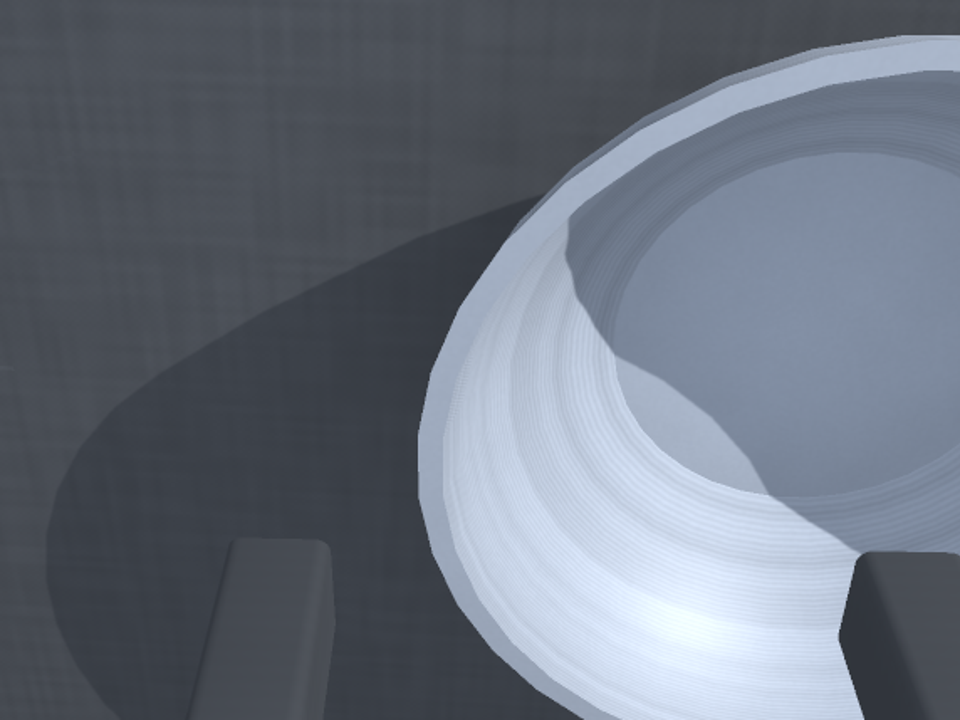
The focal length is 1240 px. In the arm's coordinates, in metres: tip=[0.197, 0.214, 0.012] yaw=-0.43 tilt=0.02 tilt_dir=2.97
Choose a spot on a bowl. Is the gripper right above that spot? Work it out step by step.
Bowl: pixel (803, 385)
Going straight down, the gripper lands at: (563, 249)
Gap right in the image ≈ 0.034 m
Gap up in the image ≈ -0.027 m
Image right, in the arm's axes = (cos(yaw), sin(yaw)) = (cos(-0.43), sin(-0.43)) = (0.909, -0.417)
Image up, in the arm's axes = (-sin(yaw), cos(yaw)) = (0.417, 0.909)
Move = gap right × image right + gap up × image up = 0.034 × (0.909, -0.417) + (-0.027) × (0.417, 0.909) = (0.020, -0.039) m
Target = tip + move = (0.197, 0.214) + (0.020, -0.039) = (0.217, 0.175) m
Distance to move = √(0.020² + (-0.039)²) = 0.044 m
Lined up (within 0.02 m)? 0.044 ≥ 0.02, so no
